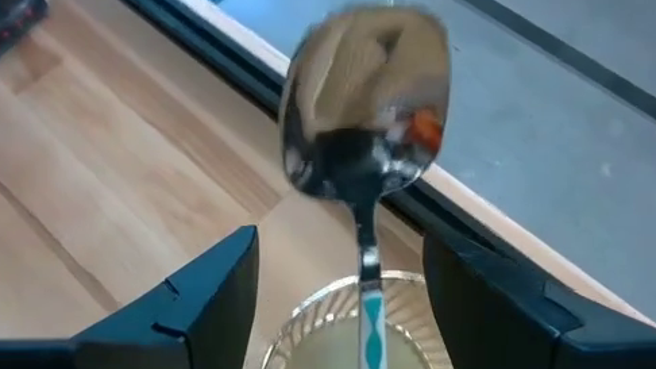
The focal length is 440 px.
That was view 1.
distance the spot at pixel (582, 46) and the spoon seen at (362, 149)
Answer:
161 centimetres
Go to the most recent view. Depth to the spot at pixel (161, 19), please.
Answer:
31 centimetres
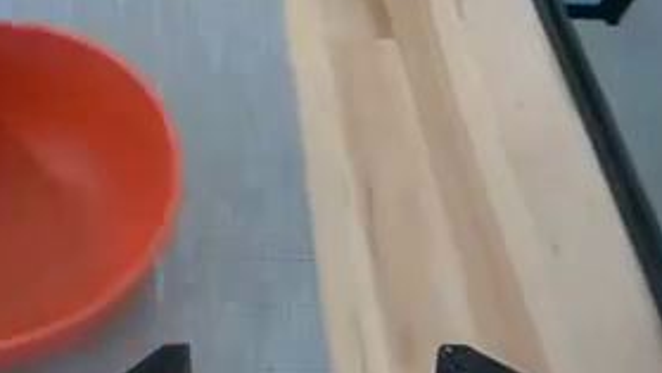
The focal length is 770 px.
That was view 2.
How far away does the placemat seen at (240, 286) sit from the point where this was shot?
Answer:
35 centimetres
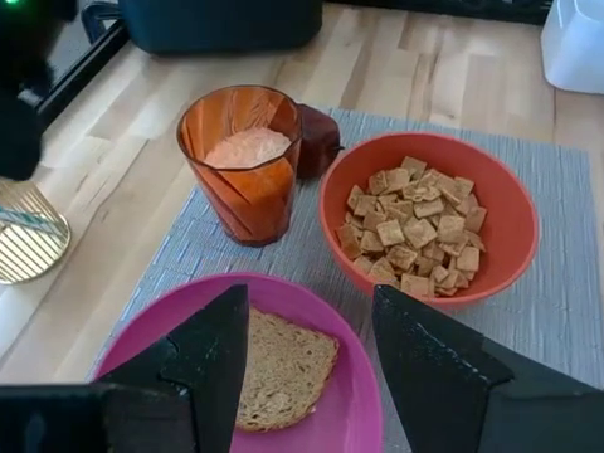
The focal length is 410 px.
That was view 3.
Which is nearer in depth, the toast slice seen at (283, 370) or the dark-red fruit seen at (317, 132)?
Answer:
the toast slice
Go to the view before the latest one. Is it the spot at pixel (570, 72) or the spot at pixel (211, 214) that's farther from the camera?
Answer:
the spot at pixel (570, 72)
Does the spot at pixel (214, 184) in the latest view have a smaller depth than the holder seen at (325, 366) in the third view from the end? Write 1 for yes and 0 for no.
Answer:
0
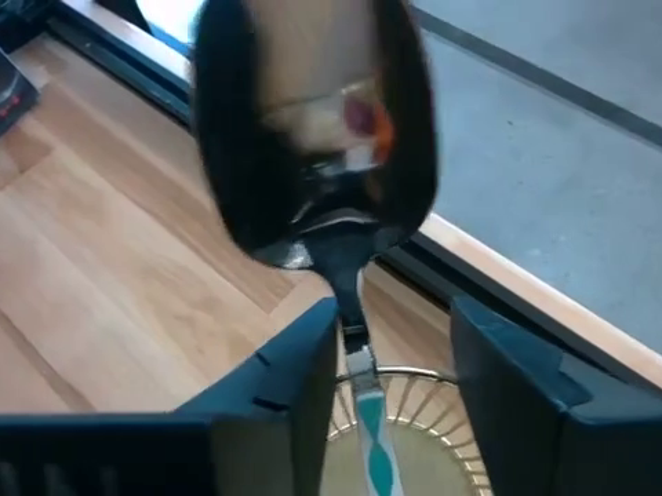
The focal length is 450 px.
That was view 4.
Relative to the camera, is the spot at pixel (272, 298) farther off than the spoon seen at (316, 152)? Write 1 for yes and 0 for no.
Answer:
1
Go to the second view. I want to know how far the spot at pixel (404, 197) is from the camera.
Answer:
40 centimetres
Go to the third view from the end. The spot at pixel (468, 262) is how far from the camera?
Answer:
38 centimetres
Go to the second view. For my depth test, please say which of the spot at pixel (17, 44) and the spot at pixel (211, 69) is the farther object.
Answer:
the spot at pixel (211, 69)
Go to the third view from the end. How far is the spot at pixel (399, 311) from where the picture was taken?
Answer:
36 centimetres
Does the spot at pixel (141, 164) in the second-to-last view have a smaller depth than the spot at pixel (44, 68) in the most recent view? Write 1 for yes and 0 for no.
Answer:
0
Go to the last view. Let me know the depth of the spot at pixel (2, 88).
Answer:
29 centimetres
